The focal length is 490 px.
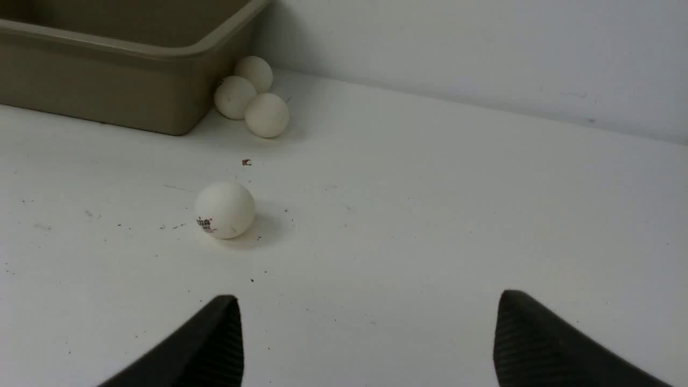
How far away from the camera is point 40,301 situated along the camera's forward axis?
0.952 feet

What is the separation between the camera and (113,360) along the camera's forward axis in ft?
0.869

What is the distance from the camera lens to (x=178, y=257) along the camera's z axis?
0.331 meters

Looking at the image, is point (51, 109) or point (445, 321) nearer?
point (445, 321)

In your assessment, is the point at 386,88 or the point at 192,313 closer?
the point at 192,313

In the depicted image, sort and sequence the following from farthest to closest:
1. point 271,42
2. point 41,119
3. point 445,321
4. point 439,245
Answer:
point 271,42
point 41,119
point 439,245
point 445,321

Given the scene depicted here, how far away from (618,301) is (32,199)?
43.0 cm

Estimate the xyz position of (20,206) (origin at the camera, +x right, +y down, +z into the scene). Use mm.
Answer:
(-242, 3, 354)

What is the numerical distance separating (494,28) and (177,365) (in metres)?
0.530

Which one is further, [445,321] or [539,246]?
[539,246]

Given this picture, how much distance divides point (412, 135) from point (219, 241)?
245 mm

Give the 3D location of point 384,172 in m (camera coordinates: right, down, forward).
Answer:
(0.027, -0.028, 0.444)

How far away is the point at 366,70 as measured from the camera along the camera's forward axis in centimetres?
58.2

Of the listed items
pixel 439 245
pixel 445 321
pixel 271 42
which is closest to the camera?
pixel 445 321

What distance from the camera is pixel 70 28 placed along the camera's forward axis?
582 millimetres

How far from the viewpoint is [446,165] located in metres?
0.468

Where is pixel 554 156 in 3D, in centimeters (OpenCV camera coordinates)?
(20.8, -4.8, 50.7)

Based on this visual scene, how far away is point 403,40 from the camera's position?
1.816ft

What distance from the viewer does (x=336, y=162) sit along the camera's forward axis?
0.449m

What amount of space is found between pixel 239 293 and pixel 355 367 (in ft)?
0.290

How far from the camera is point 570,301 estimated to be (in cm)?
33.9

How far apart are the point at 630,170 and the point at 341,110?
30.7 centimetres

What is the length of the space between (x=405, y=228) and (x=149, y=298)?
189 millimetres
